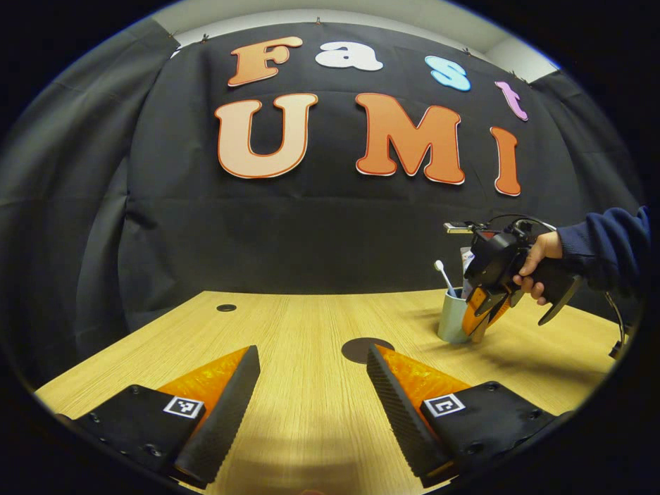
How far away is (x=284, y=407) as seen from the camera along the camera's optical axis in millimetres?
220

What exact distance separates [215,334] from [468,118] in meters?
1.122

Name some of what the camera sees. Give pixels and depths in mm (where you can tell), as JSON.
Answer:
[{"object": "coaster", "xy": [361, 348], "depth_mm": 392}, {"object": "black cloth wall", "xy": [313, 219], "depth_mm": 661}, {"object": "blue sleeve", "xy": [608, 247]}]

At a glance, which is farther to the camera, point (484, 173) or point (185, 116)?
point (484, 173)

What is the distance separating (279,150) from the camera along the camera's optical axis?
59.6 cm

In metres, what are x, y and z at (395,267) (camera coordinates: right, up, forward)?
(0.217, -0.075, 0.720)

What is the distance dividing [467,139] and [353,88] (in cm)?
44.7

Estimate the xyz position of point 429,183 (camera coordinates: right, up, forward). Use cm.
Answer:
(32.7, 23.7, 66.1)

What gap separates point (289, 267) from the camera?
0.690 meters

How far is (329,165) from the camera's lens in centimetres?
62.3

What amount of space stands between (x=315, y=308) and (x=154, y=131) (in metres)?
0.881

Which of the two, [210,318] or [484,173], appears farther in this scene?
[484,173]

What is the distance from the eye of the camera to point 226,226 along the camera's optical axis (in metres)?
0.643

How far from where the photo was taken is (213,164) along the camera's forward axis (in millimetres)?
596

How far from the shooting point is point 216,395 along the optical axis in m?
0.074

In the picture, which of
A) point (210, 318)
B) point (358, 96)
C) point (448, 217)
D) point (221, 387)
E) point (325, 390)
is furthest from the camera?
point (448, 217)

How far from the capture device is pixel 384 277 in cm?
72.4

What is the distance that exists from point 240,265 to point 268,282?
109 millimetres
